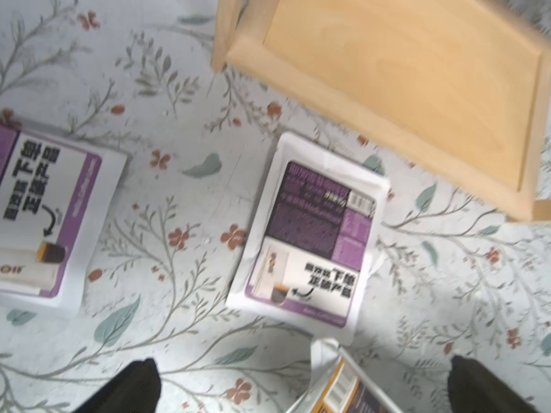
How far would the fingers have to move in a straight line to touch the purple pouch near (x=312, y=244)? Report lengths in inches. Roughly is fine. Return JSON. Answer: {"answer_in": 5}
